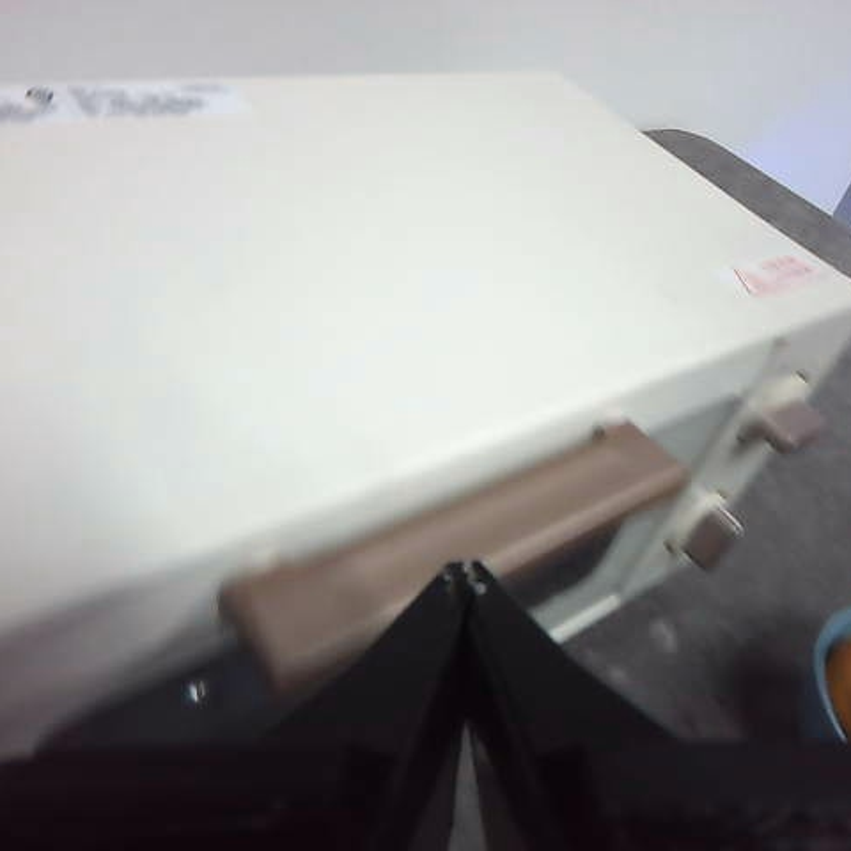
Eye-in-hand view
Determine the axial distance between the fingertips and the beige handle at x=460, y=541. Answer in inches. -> 3.1 inches.
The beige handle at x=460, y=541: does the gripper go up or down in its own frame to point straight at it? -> Down.
